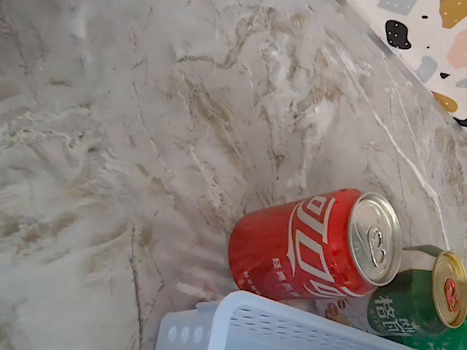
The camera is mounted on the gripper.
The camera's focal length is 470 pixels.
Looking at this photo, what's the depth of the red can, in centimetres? 29
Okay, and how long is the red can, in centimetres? 12
